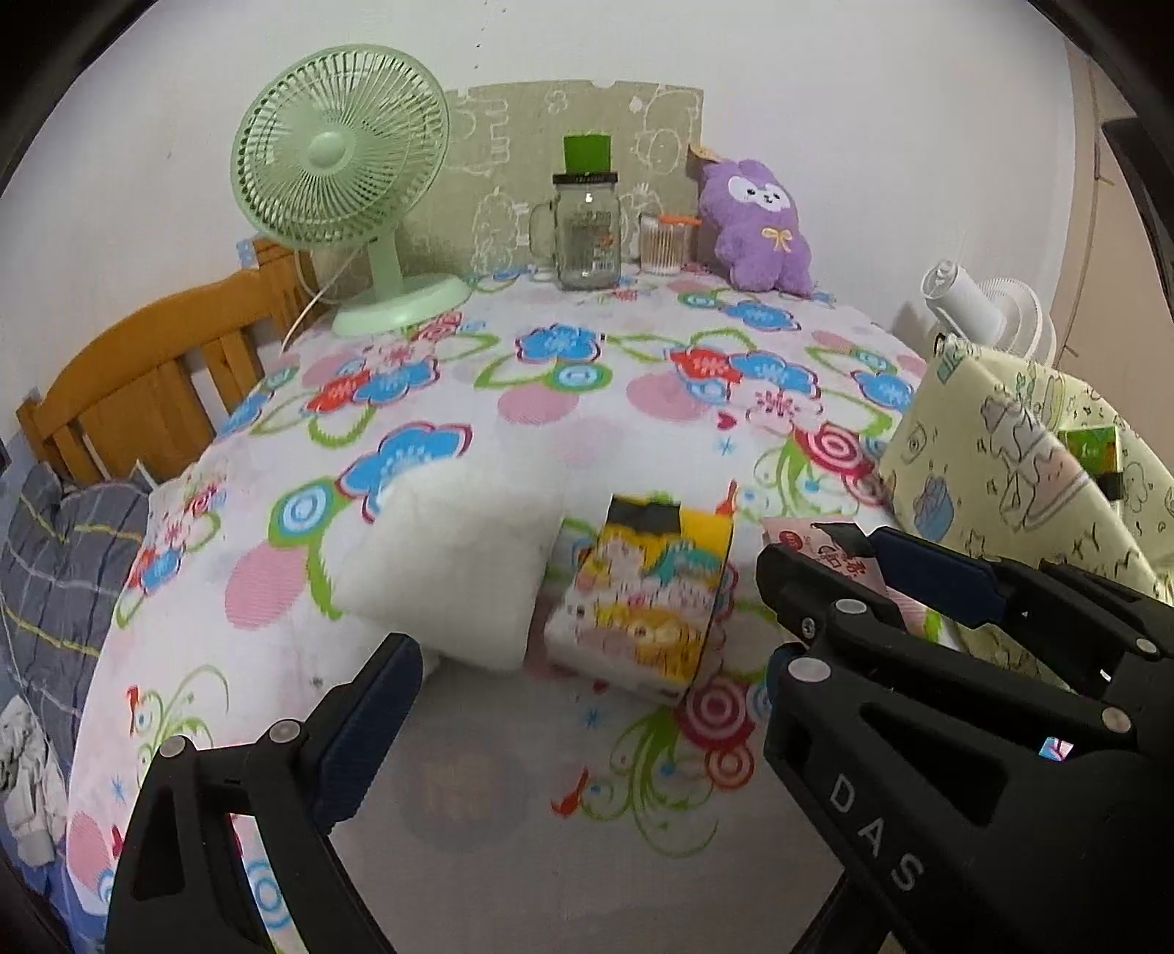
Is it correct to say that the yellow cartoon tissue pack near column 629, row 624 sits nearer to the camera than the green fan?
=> yes
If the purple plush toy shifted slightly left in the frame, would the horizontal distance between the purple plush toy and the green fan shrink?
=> yes
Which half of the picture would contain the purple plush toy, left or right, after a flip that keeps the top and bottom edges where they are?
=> left
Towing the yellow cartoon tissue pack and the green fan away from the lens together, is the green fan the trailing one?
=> no
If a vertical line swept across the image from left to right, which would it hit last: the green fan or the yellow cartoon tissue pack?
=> the yellow cartoon tissue pack
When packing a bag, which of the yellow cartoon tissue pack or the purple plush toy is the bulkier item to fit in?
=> the purple plush toy
